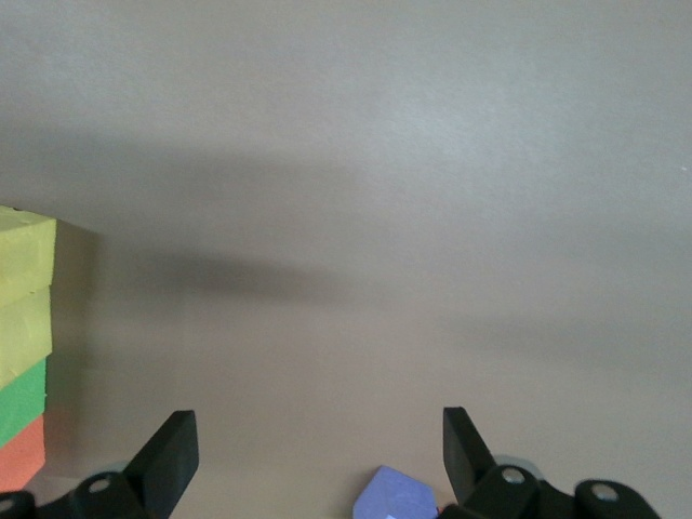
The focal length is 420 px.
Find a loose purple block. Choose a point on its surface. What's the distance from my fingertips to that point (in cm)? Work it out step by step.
Where the fingertips would meet: pixel (320, 413), depth: about 16.4 cm
Loose purple block: pixel (396, 497), depth: about 38.0 cm
Forward = object depth - fingertip depth = 38.0 - 16.4 = 21.6 cm
Right of the fingertips: about 5.5 cm
Down from the fingertips: about 15.7 cm
Total distance = sqrt(forward^2 + right^2 + down^2) = sqrt(21.6^2 + 5.5^2 + 15.7^2) = 27.3 cm
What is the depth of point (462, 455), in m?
0.122
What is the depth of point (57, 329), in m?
0.359
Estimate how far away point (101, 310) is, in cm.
35.6
